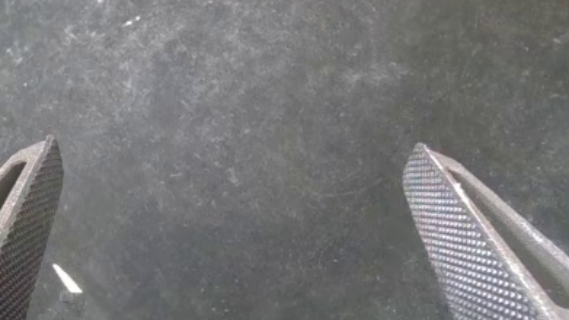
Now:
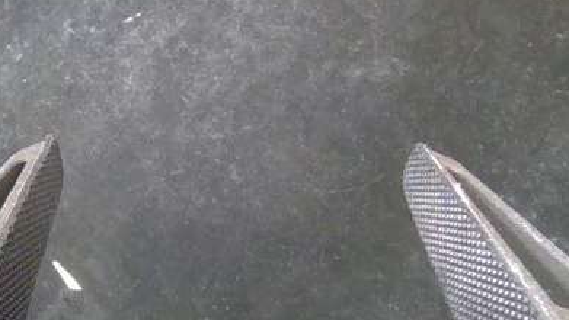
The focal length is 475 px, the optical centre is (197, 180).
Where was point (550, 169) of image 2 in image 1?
[547, 172]
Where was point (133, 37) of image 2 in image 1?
[132, 40]
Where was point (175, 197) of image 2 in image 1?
[174, 200]
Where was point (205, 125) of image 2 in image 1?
[205, 129]
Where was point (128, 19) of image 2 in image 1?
[128, 23]
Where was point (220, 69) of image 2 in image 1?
[219, 72]
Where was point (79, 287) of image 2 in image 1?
[79, 289]
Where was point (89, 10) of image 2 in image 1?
[90, 16]
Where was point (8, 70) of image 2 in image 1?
[7, 73]
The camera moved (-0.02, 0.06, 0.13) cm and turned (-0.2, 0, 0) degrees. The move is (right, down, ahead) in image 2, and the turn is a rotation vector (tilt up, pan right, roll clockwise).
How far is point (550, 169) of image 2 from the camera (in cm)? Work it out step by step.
Same point in image 1: (547, 172)
Lens distortion: small
Corrected for the turn = (547, 172) rotated by (0.2, 0, 0) degrees = (547, 170)
Shift in x = 547 - 550 = -3 px, too small to triangulate
Depth ≈ 18.2 cm
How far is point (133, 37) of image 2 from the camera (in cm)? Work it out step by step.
Same point in image 1: (132, 40)
Lens distortion: small
Corrected for the turn = (132, 40) rotated by (0.2, 0, 0) degrees = (132, 38)
Shift in x = 132 - 133 = -1 px, too small to triangulate
Depth ≈ 26.6 cm
